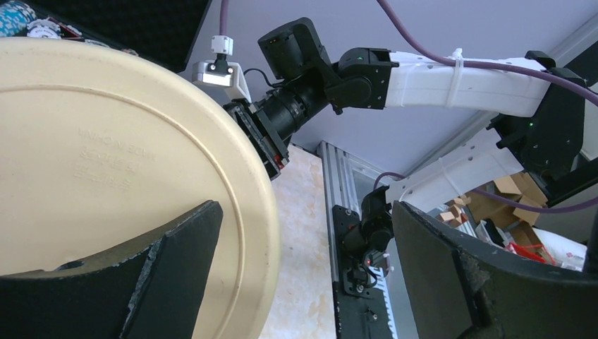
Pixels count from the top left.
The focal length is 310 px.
- the surface at <381, 323> minus the surface at <431, 320> depth: 43.8 cm
- farther target (the surface at <385, 309>, the surface at <96, 162>): The surface at <385, 309>
- the surface at <385, 309> → the surface at <96, 162> length: 56.6 cm
- camera-nearest of the surface at <476, 85> and the surface at <576, 188>: The surface at <476, 85>
